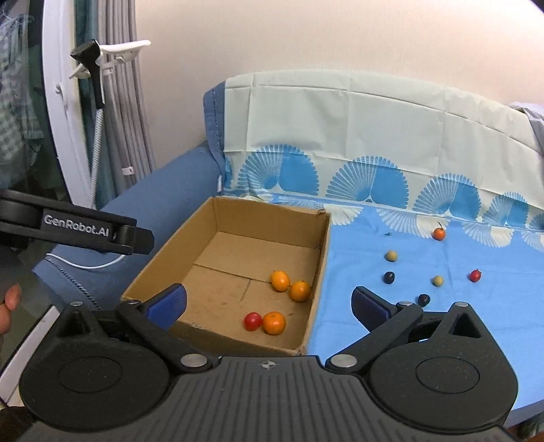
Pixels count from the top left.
Q: Would the small orange at [274, 323] make it through a 1.6 centimetres-wide passage?
A: no
Q: Estimate how far the cardboard box at [223, 254] lies from the small orange at [274, 323] in the physical scene.
A: Somewhere around 23.6 centimetres.
Q: Give me the range from the camera to the cardboard box at [223, 254].
A: It's about 57.3 centimetres away.
